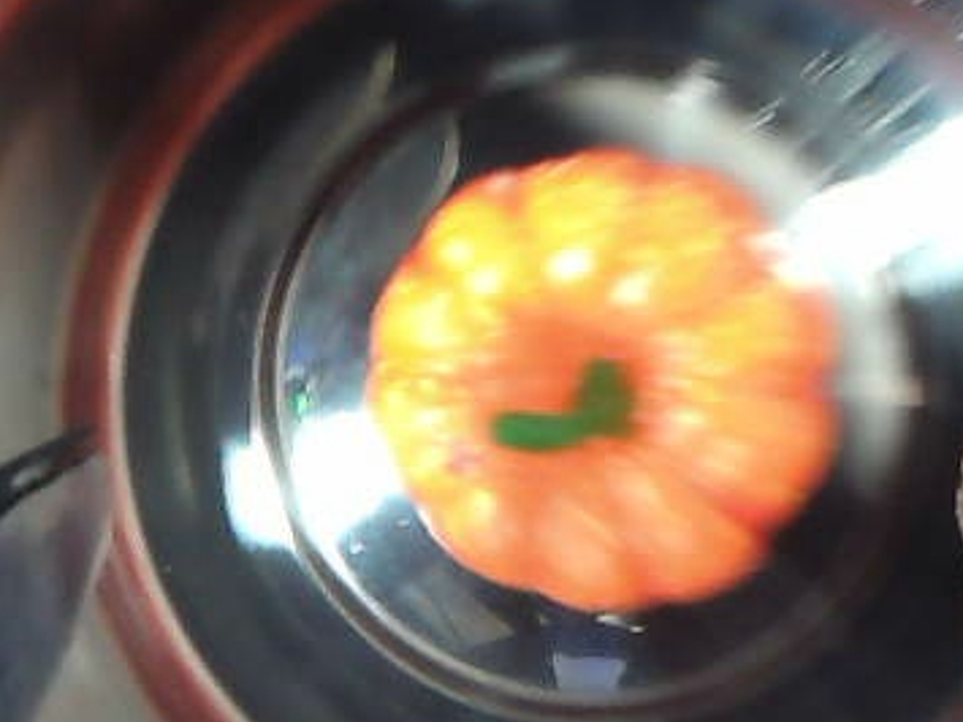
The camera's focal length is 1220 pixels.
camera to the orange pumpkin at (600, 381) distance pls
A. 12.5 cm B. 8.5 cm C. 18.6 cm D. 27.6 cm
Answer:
C
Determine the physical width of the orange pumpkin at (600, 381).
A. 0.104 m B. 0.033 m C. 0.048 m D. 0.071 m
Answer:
D
